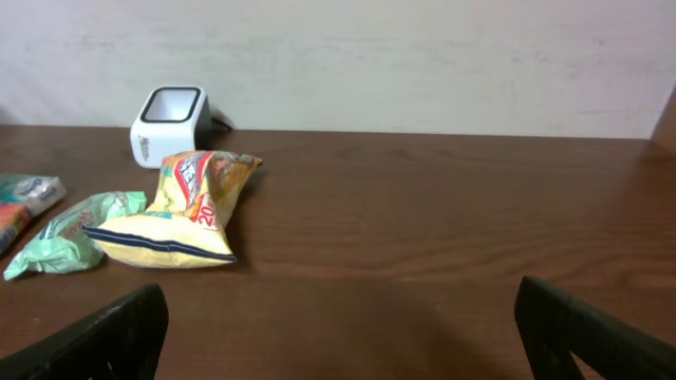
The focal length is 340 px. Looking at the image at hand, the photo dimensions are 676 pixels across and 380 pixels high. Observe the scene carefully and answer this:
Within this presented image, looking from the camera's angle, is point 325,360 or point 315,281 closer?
point 325,360

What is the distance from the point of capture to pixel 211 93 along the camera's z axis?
0.586 meters

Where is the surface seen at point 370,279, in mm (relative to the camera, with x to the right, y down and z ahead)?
(33, 84, 319)

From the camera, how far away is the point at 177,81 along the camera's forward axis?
0.576 metres

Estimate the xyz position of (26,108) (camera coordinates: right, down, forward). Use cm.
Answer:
(-55.0, -14.4, 60.6)

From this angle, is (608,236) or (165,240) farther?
(608,236)

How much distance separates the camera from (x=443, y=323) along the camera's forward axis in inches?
10.96

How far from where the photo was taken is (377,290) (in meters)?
0.307

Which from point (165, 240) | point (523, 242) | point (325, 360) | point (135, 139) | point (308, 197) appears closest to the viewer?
point (325, 360)

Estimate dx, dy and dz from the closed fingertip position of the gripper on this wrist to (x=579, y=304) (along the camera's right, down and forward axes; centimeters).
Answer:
(5.3, -1.0, -2.1)

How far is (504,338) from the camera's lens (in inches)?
10.51

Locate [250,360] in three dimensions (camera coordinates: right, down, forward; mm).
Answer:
(-61, 126, 249)

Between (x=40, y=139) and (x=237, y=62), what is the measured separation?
35.8 cm

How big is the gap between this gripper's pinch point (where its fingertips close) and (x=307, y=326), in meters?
0.196

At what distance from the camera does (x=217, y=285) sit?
0.309 metres

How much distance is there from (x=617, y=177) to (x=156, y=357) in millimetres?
607

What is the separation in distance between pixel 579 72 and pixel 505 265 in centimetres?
41.8

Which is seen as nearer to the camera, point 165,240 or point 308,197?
point 165,240

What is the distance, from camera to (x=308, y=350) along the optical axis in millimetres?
256

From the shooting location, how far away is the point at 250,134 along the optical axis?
60.1 cm

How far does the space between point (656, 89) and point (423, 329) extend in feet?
2.031

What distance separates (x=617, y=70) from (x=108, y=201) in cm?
75.4

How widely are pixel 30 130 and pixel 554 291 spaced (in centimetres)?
79.8

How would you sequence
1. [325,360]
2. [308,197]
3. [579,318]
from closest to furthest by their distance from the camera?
[579,318]
[325,360]
[308,197]

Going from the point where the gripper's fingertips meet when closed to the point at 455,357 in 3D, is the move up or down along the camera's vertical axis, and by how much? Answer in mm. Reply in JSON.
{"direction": "down", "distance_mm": 91}

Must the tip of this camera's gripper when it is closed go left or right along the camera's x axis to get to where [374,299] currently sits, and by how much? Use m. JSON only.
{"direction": "right", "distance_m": 0.035}

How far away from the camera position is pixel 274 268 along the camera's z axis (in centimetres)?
32.8
